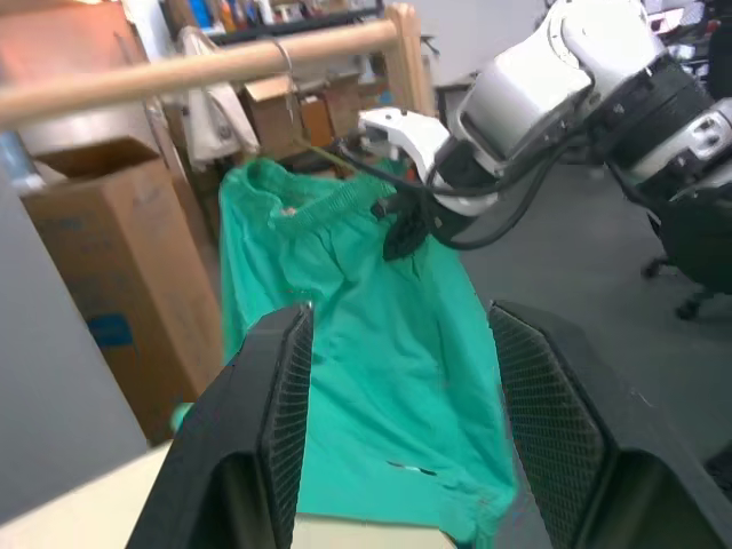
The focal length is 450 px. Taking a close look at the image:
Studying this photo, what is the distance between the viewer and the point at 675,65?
273 mm

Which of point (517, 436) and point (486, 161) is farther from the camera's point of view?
point (486, 161)

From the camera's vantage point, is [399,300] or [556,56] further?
[399,300]

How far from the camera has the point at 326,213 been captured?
0.378m

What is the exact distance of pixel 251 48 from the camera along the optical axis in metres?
0.458

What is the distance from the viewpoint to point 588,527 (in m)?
0.066

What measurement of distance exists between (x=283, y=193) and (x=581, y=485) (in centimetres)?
36.4

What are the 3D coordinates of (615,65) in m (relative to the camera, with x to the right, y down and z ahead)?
(0.149, -0.126, 0.266)

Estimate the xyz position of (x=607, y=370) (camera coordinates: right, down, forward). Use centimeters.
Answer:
(3.8, 1.5, 7.0)

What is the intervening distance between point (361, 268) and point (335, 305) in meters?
0.039

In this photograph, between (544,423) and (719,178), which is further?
(719,178)

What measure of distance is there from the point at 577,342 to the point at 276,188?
0.355 m

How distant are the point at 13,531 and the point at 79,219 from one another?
0.710 metres

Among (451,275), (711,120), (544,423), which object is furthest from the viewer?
(451,275)

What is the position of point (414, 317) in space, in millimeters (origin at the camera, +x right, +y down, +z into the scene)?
(40, 35, 378)

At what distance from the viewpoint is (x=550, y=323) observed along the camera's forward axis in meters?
0.083

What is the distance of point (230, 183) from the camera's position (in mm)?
386

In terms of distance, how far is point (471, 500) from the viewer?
31.5 centimetres

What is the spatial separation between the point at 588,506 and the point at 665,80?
0.294 m

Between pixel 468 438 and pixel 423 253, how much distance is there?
15.2 centimetres

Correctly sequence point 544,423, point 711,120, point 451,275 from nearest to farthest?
1. point 544,423
2. point 711,120
3. point 451,275

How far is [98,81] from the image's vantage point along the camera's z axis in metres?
0.402

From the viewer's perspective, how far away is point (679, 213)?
0.967 ft
